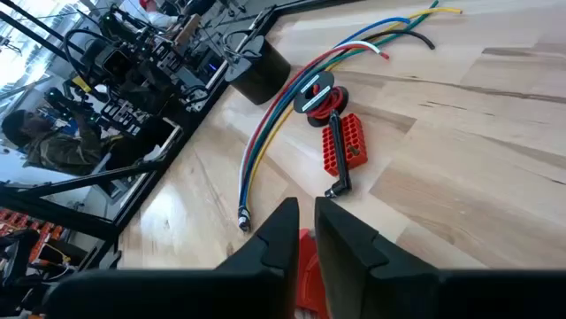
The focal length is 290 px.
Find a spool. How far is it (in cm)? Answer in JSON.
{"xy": [258, 72], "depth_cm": 49.3}
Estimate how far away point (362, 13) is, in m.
0.456
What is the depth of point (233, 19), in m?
4.550
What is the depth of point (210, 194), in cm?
50.9
